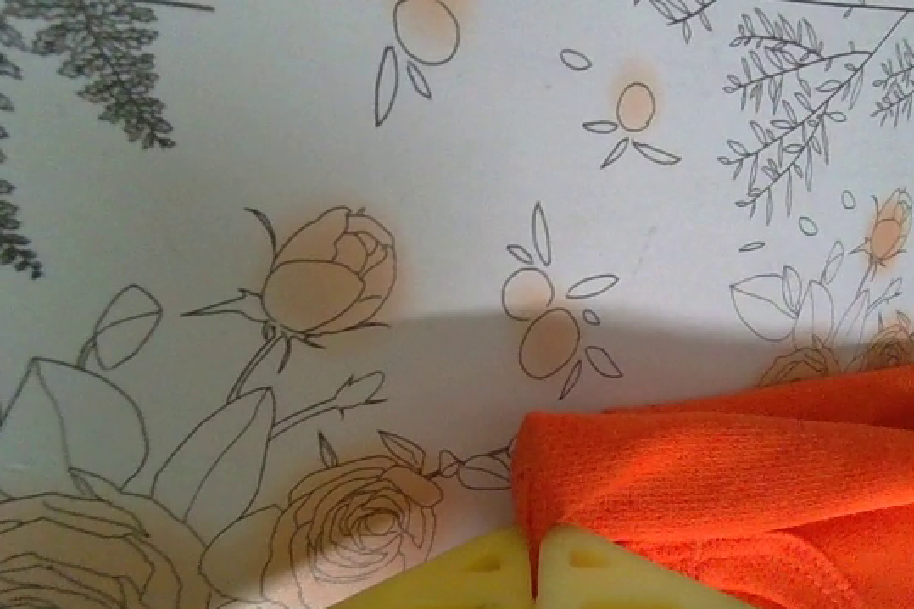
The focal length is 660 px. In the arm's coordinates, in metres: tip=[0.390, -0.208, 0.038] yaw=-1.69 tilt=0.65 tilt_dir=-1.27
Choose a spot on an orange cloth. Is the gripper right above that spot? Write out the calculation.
Orange cloth: at (808, 513)
Spot straight below the gripper: (469, 509)
Error right in the image ≈ 0.061 m
Error up in the image ≈ -0.011 m
Image right, in the arm's axes = (cos(yaw), sin(yaw)) = (cos(-1.69), sin(-1.69)) = (-0.119, -0.993)
Image up, in the arm's axes = (-sin(yaw), cos(yaw)) = (0.993, -0.119)
Move = error right × image right + error up × image up = 0.061 × (-0.119, -0.993) + (-0.011) × (0.993, -0.119) = (-0.018, -0.059) m
Goal = tip + move = (0.390, -0.208) + (-0.018, -0.059) = (0.372, -0.267) m
Distance to move = √((-0.018)² + (-0.059)²) = 0.062 m
Lined up (within 0.02 m)? 0.062 ≥ 0.02, so no
